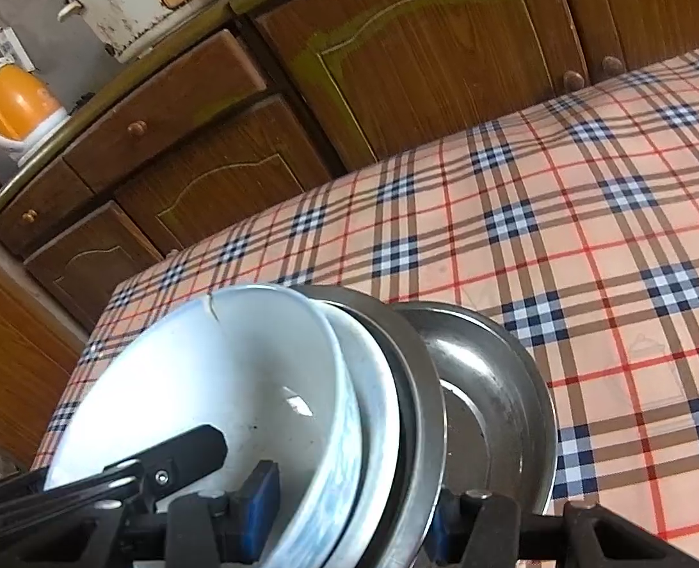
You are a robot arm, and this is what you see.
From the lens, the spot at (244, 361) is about 172 mm away.
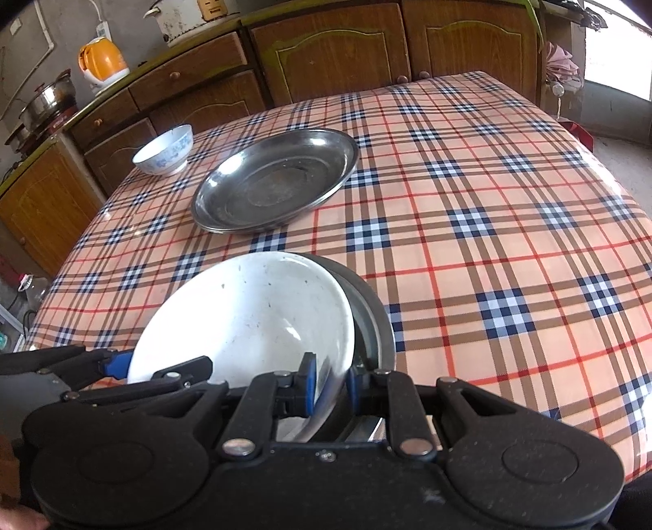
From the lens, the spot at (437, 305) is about 219 mm away.
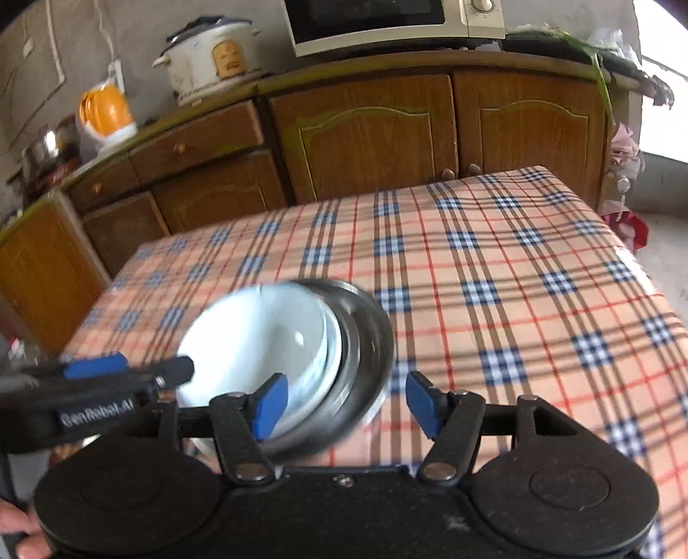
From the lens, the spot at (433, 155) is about 629 mm away.
